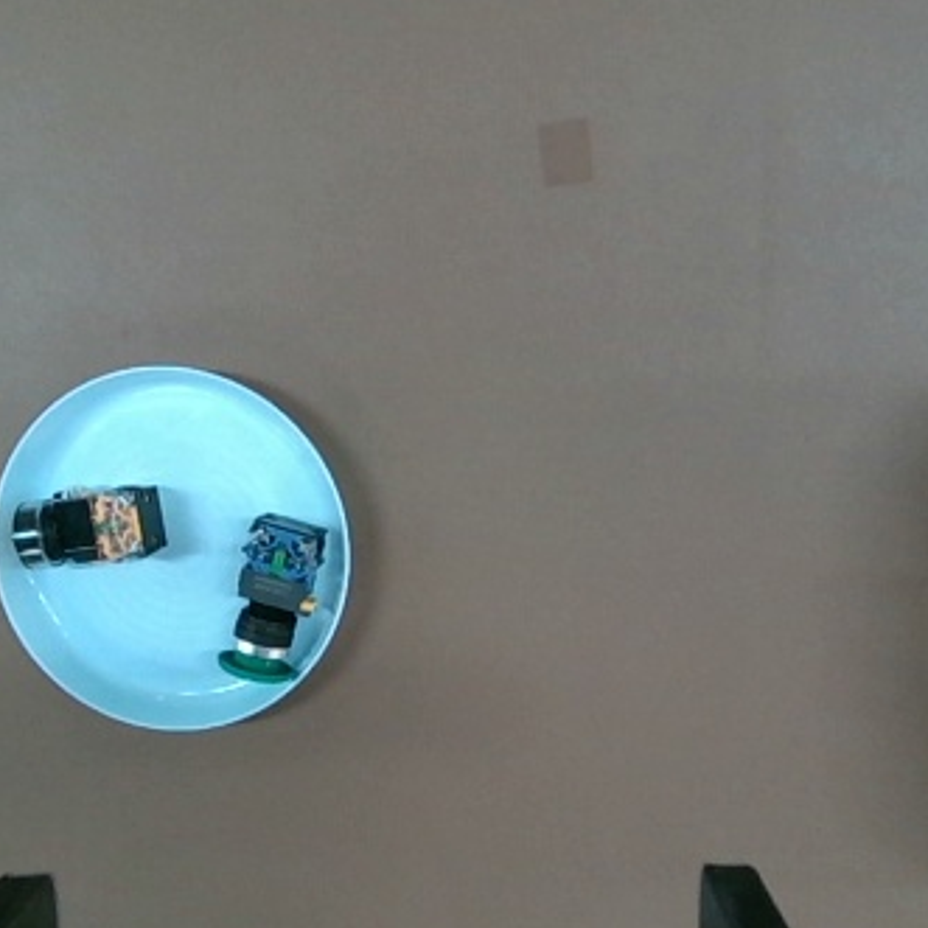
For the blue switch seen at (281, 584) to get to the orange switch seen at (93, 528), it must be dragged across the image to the left.
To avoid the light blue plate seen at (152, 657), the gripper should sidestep right.
